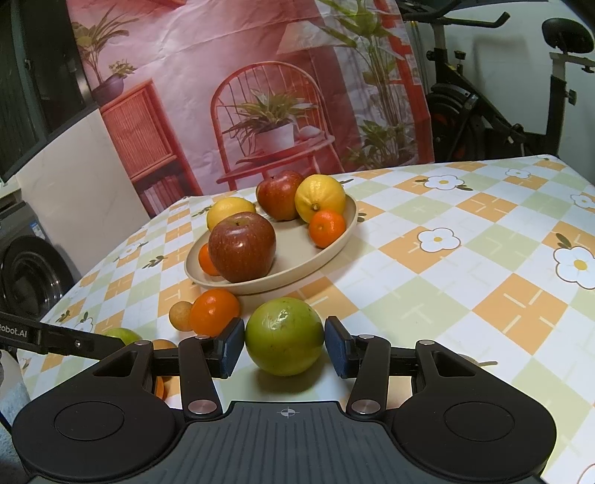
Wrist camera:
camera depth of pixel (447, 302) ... 16.4 centimetres
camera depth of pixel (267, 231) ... 24.0 centimetres
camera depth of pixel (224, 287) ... 22.5 centimetres
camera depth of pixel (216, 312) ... 20.5 centimetres
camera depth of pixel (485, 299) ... 15.0 centimetres
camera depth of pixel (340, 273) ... 23.2 centimetres
